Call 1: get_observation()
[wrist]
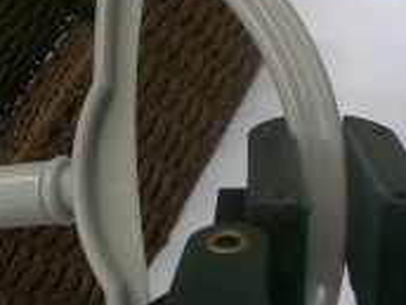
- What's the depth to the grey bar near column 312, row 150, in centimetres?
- 9.2 cm
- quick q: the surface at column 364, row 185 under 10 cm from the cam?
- Yes
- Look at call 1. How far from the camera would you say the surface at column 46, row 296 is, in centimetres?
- 29.9 cm
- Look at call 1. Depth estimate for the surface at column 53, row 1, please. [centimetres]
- 53.7 cm
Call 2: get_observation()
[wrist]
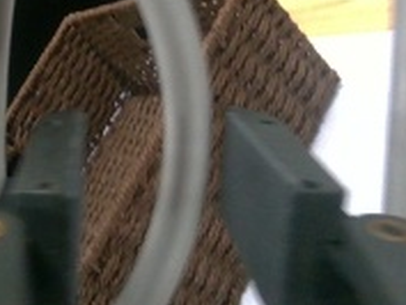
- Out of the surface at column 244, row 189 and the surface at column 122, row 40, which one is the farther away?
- The surface at column 122, row 40
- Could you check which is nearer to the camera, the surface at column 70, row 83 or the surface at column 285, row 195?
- The surface at column 285, row 195
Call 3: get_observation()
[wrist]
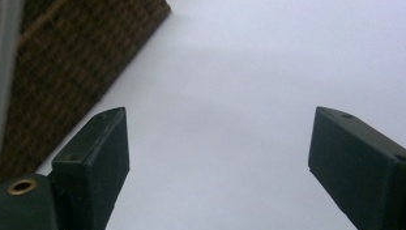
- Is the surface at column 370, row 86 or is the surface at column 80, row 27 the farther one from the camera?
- The surface at column 80, row 27
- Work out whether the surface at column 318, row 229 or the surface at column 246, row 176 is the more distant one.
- The surface at column 246, row 176
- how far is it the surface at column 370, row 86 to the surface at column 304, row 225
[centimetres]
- 12.9 cm
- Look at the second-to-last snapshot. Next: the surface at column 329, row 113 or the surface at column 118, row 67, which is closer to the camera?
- The surface at column 329, row 113
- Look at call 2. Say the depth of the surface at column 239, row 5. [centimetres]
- 32.0 cm
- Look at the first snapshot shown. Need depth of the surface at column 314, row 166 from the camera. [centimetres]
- 9.2 cm
